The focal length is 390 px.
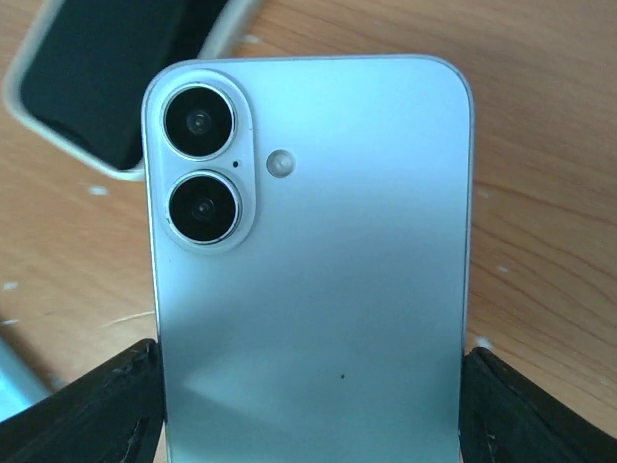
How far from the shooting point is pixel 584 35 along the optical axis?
0.463 feet

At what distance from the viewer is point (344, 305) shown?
0.09 metres

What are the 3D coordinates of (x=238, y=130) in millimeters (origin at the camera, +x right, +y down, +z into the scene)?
(-15, -21, 82)

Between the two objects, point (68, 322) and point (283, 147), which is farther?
point (68, 322)

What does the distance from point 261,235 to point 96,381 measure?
0.139ft

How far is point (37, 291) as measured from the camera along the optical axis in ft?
0.56

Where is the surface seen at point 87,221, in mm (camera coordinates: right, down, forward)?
(-96, -4, 169)

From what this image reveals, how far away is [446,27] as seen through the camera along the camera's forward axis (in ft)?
0.49

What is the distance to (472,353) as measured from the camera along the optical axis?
0.09 m

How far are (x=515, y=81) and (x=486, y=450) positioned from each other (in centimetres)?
12.6

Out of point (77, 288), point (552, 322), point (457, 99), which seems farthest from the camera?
point (77, 288)

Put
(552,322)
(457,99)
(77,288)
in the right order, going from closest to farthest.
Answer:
(457,99) < (552,322) < (77,288)

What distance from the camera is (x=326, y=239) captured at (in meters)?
0.09

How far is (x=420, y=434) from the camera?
90 mm

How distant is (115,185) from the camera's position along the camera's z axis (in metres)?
0.17

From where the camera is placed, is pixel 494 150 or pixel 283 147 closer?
pixel 283 147

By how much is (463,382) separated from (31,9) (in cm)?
22.8

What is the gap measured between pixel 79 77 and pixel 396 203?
0.15 m

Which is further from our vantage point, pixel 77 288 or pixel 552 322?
pixel 77 288

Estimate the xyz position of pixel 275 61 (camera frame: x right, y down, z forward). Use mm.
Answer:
(-7, -35, 80)

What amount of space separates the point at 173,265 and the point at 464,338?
68 millimetres

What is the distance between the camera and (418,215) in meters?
0.08

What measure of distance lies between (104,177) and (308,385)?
5.20 inches
